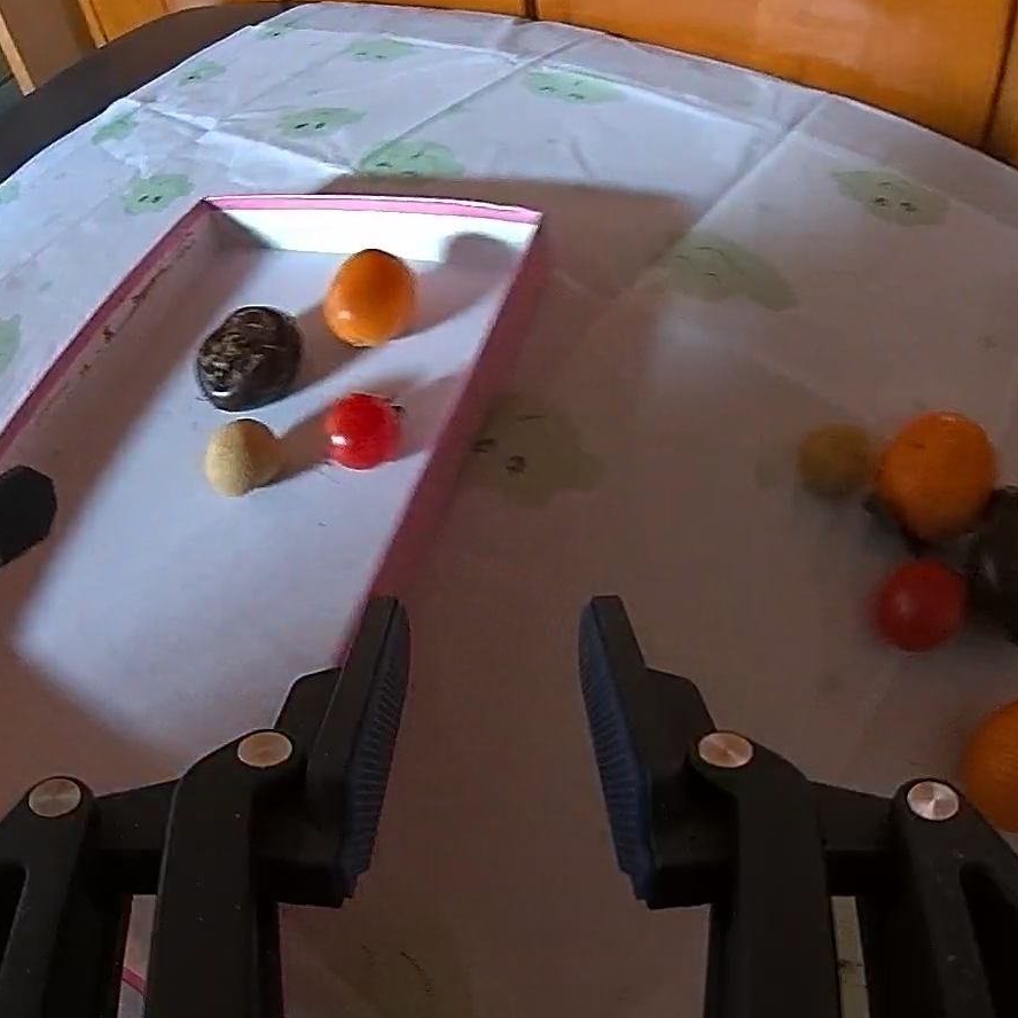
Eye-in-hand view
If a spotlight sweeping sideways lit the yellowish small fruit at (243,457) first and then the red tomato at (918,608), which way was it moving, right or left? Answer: Right
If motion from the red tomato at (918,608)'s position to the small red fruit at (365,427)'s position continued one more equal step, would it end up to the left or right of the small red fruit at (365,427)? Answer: Left
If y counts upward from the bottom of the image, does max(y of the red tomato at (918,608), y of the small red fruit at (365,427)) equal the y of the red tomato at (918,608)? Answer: No
